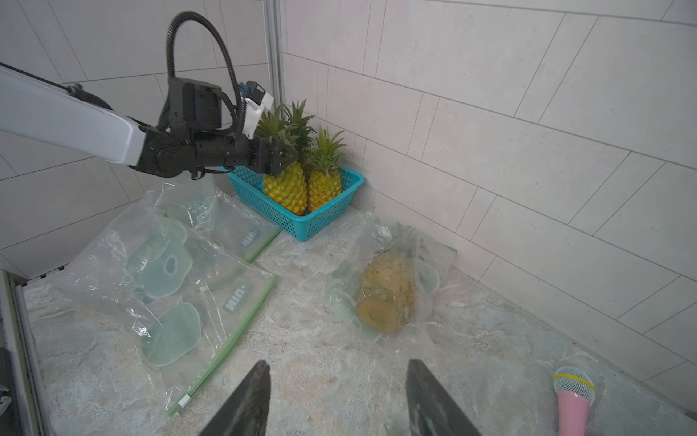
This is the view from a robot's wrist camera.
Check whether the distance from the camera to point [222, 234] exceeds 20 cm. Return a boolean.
true
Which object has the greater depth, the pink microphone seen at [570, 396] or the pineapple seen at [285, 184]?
the pineapple
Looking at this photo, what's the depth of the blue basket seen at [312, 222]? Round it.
60 cm
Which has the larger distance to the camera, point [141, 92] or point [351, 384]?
point [141, 92]
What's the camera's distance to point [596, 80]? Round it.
34 cm
